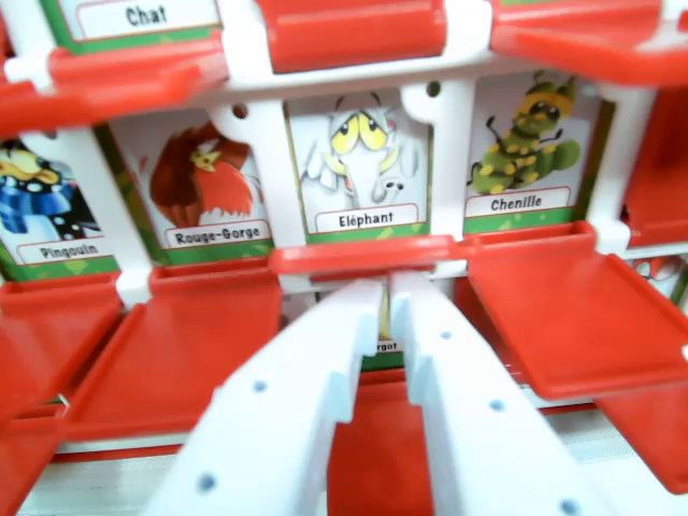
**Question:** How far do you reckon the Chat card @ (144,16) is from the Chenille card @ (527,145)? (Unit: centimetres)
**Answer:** 7.0cm

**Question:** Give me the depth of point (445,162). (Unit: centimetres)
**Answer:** 6.8cm

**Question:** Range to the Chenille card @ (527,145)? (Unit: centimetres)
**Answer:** 7.2cm

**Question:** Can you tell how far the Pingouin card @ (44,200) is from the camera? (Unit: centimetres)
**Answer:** 7.3cm

